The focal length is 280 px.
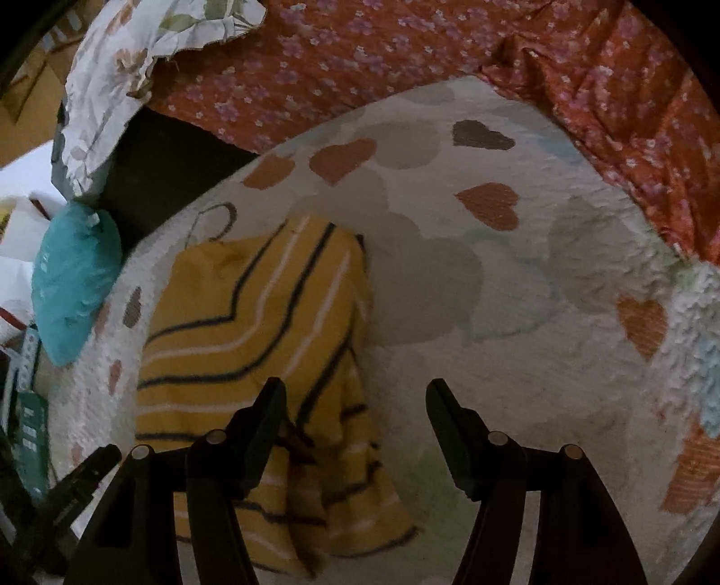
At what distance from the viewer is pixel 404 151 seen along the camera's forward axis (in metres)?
0.277

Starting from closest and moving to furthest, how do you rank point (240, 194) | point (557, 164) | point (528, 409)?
point (528, 409)
point (557, 164)
point (240, 194)

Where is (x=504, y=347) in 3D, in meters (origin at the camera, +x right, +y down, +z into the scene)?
(0.102, 0.026, 0.169)

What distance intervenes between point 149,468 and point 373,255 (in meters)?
0.216

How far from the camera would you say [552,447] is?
0.412ft

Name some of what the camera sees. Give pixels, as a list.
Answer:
- white floral cloth (135, 63)

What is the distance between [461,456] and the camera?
0.236 ft

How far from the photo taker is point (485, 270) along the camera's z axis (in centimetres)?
19.7

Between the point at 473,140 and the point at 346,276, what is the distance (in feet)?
0.763

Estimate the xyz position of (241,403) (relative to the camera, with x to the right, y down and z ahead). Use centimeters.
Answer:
(-6.7, 5.6, 14.6)

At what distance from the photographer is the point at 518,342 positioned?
167mm

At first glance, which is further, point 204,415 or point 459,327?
point 459,327

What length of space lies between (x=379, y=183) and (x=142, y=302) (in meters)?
0.394

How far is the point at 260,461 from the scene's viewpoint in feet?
0.252

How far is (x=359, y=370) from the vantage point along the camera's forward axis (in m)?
0.196

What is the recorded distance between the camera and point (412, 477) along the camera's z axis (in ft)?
0.492

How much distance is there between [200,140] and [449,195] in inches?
16.65
